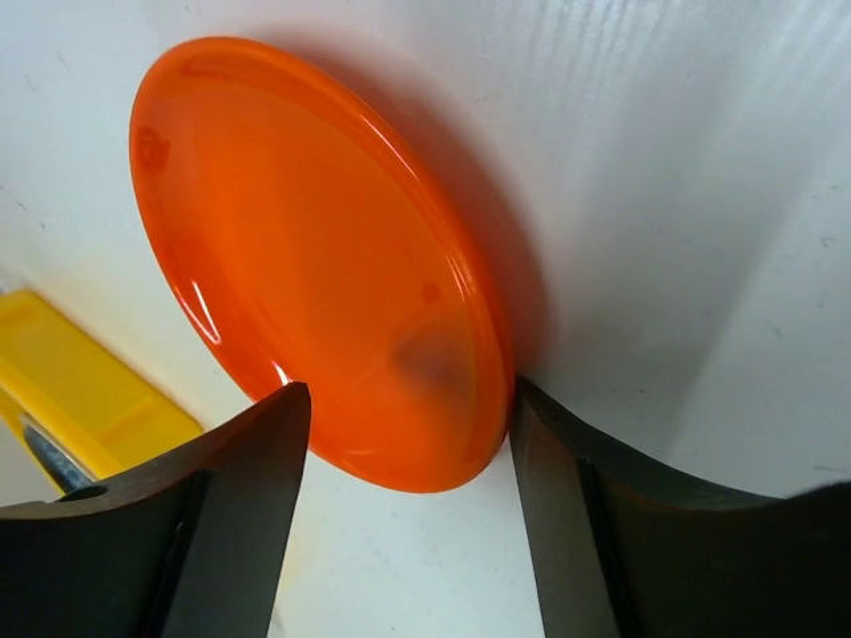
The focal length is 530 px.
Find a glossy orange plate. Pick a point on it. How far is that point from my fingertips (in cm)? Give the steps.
Where the fingertips would meet: pixel (409, 390), depth ≈ 14.9 cm
Glossy orange plate: pixel (319, 266), depth ≈ 16.2 cm
Ahead = object depth - fingertip depth = 16.2 - 14.9 = 1.3 cm
Right of the fingertips ≈ -2.8 cm
Down from the fingertips ≈ -3.6 cm
Distance = √(ahead² + right² + down²) = √(1.3² + (-2.8)² + (-3.6)²) = 4.7 cm
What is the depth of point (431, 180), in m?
0.116
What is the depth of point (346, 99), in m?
0.112
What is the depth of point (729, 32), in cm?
8.1
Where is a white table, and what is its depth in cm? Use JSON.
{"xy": [690, 160], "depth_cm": 9.3}
